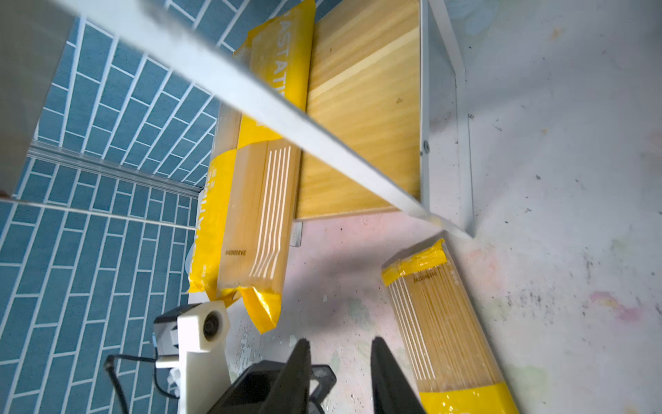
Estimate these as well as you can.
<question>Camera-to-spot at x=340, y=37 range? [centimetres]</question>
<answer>22.0 cm.</answer>
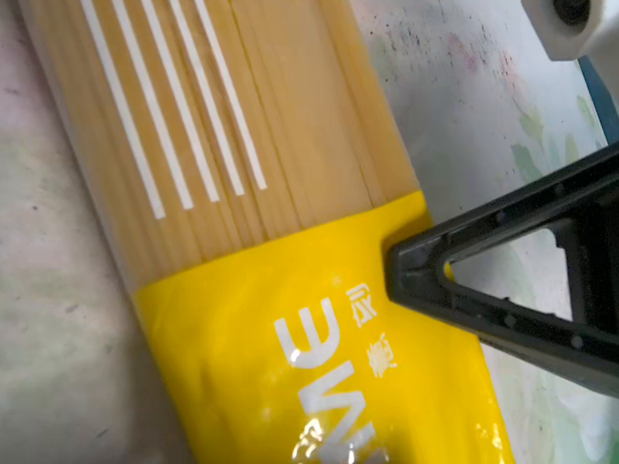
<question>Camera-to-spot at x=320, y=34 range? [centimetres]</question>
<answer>12.8 cm.</answer>
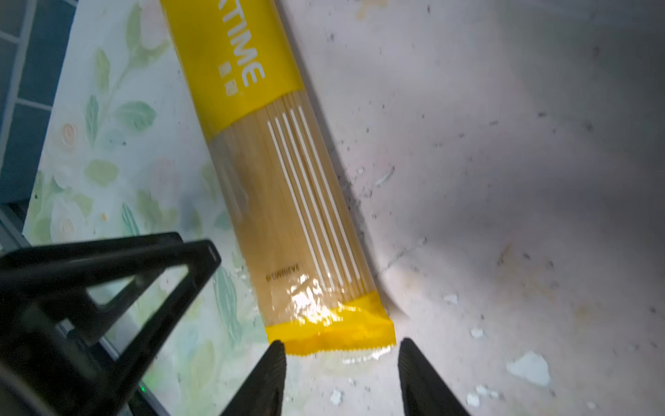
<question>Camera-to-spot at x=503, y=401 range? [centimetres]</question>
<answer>14.1 cm.</answer>
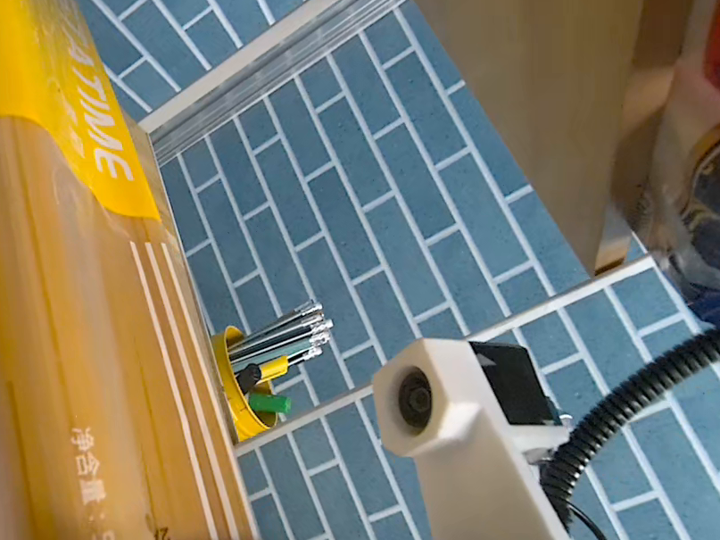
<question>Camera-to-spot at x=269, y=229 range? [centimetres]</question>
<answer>71.0 cm.</answer>
